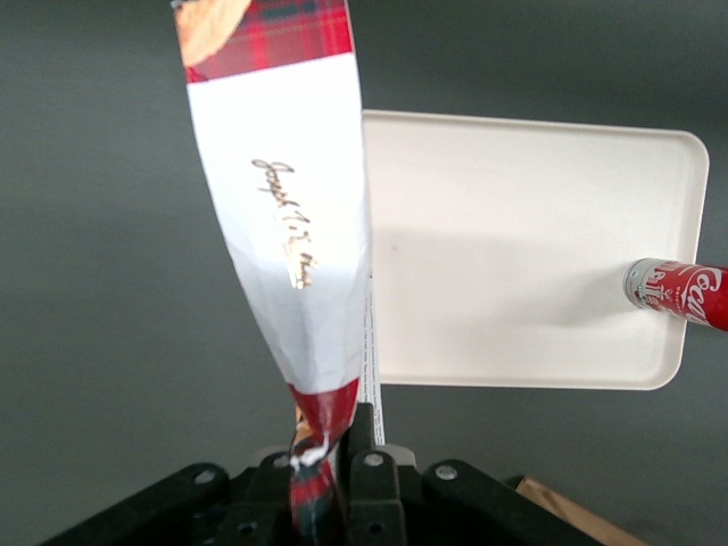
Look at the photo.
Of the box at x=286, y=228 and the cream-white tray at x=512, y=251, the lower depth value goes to the box.
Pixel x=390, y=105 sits 42 centimetres from the camera.
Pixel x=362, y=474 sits 11 centimetres from the camera.
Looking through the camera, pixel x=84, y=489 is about 45 centimetres away.
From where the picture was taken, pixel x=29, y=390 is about 43 centimetres away.
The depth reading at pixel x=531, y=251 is 45 centimetres.
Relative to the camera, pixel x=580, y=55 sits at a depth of 42 centimetres.
